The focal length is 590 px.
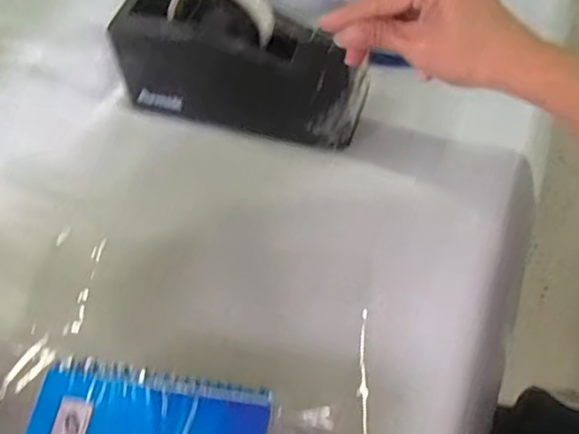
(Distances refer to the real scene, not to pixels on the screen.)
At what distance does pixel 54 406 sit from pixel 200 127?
26.9 cm

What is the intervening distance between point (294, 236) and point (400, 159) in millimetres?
110

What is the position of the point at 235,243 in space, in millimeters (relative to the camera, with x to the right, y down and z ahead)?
(-42, 20, 447)

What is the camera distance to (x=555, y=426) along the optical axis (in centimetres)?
49.8

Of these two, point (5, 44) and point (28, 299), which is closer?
point (28, 299)

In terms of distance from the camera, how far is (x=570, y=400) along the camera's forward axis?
1.719ft

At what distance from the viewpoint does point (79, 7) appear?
23.93 inches

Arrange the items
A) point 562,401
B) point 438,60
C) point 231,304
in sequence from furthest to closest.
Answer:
point 562,401, point 231,304, point 438,60

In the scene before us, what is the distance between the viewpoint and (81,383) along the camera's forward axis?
0.331m

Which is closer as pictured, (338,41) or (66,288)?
(338,41)

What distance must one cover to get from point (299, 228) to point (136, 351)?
151 millimetres

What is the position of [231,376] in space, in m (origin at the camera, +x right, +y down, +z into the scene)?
(-0.038, 0.105, 0.383)

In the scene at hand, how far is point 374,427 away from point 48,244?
27.6 cm

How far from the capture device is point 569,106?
37.1cm

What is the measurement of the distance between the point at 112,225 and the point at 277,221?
13.1 cm

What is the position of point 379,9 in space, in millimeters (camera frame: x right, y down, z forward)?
(53, -126, 368)

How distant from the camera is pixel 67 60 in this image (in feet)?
1.861

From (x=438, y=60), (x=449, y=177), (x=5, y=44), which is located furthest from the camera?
(x=5, y=44)

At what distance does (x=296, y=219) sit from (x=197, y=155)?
106 mm

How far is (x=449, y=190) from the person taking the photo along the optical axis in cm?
46.3

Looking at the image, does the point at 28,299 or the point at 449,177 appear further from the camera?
the point at 449,177

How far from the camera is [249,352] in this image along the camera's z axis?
1.292 feet

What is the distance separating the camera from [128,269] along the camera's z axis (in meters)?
0.436
